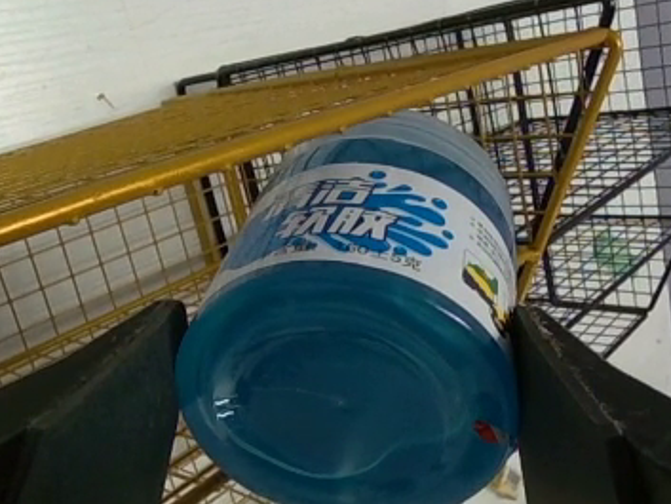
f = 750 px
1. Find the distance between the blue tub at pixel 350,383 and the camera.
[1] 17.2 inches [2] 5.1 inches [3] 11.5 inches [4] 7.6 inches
2
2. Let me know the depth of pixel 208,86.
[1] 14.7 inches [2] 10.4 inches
1
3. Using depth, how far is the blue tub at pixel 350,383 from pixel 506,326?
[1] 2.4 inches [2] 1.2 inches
2
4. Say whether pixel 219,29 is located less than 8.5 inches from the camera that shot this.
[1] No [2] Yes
1
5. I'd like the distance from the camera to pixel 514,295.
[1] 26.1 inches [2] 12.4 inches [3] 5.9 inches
3
